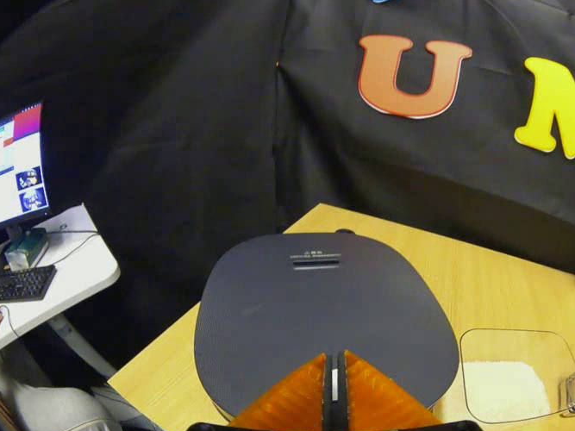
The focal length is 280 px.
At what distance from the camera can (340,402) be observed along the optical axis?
85 mm

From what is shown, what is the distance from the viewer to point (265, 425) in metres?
0.070

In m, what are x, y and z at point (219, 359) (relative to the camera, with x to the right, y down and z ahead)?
(-0.051, 0.108, 0.159)

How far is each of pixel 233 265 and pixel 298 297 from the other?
82mm

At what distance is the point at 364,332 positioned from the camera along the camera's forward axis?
0.180 meters

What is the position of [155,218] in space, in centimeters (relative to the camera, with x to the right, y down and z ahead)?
(-45.5, 0.1, 86.3)

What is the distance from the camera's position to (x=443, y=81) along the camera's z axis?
1.721ft

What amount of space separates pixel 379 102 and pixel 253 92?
0.394m

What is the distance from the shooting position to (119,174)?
0.745 metres

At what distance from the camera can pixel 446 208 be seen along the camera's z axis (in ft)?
2.107

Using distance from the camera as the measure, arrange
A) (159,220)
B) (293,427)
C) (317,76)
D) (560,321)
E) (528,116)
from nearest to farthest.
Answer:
(293,427) < (560,321) < (528,116) < (317,76) < (159,220)

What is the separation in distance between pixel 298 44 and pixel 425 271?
0.816 m

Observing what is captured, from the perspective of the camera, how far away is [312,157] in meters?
0.830

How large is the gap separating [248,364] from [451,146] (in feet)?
2.209

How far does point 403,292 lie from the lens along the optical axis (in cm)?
22.0

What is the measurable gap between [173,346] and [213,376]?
0.821ft

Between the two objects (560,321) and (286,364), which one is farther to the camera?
(560,321)

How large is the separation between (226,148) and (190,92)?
0.245 m

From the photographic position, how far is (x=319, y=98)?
2.375 ft

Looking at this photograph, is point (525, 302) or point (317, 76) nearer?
point (525, 302)

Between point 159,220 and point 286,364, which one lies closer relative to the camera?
point 286,364

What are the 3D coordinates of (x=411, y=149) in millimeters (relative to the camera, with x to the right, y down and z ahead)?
(311, -202, 636)

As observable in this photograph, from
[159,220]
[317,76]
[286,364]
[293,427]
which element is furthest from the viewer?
[159,220]
